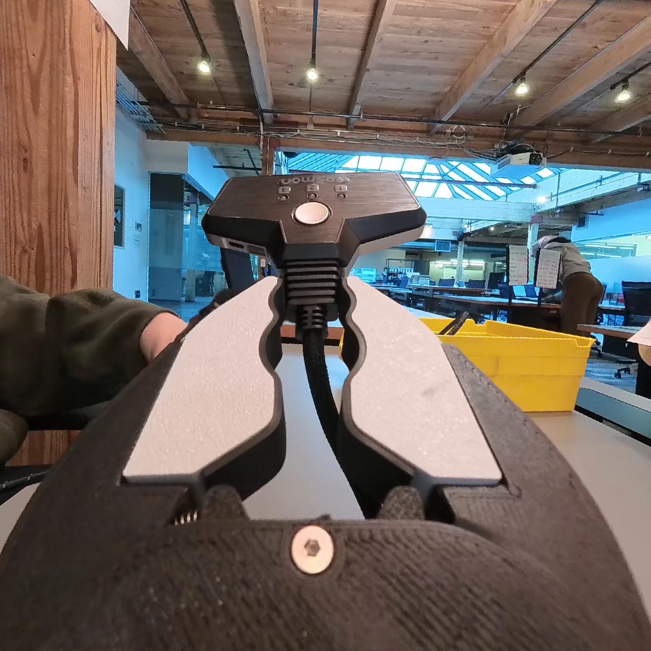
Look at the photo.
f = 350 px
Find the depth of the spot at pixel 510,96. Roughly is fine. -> 4.61 metres
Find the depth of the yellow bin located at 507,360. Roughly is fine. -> 0.46 metres
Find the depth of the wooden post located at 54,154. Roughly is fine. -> 0.73 metres
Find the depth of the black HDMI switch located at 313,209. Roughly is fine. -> 0.14 metres
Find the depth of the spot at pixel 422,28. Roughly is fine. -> 3.41 metres
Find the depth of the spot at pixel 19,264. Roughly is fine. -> 0.76 metres
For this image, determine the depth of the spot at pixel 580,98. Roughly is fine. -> 4.57 metres
